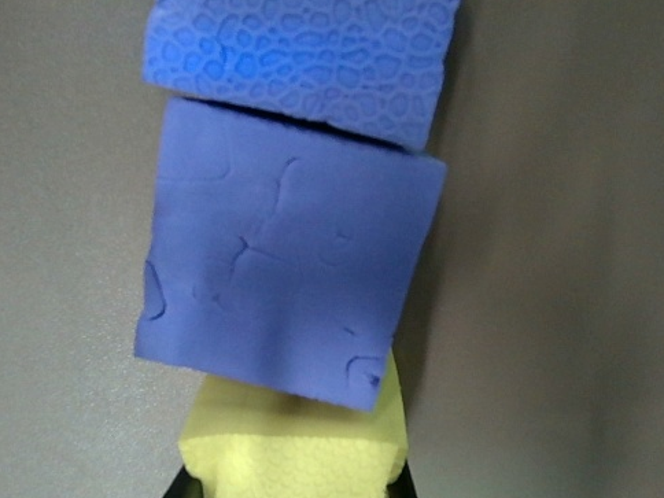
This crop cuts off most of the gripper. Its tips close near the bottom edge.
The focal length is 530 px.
- In the image seen by the wrist camera, must the arm shift upward or downward to aim at the purple block near x=291, y=229? Answer in a sentence.
- Seen from the hand camera, aiming at the purple block near x=291, y=229 calls for a shift up.
- How much distance separates the camera from the purple block near x=291, y=229? Answer in a sentence.
- The depth of the purple block near x=291, y=229 is 12 centimetres.
- How close are the fingertips to the yellow block near x=294, y=469, distance-wise? Answer in a sentence.
- Measured from the fingertips, the yellow block near x=294, y=469 is 3 centimetres away.
